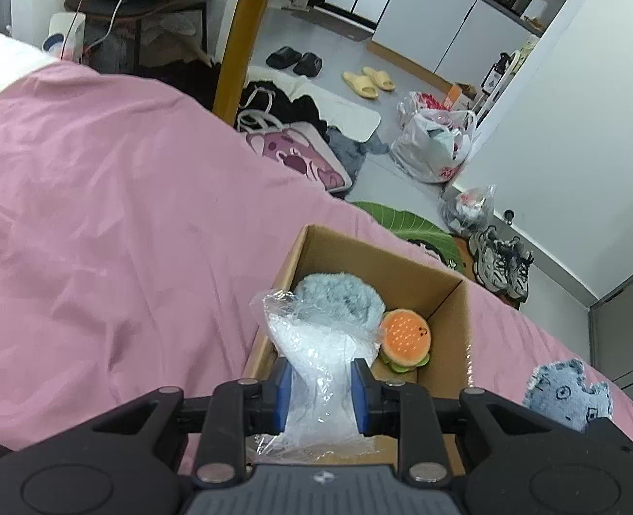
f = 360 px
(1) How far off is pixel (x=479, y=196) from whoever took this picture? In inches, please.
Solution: 44.5 inches
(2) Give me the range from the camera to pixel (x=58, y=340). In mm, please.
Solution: 247 millimetres
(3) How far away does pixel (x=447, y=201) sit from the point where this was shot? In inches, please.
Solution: 49.8 inches
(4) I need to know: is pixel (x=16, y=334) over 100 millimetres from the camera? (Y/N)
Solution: Y
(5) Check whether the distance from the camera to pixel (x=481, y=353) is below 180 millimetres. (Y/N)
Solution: N
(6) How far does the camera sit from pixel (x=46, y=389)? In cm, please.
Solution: 21.7 centimetres
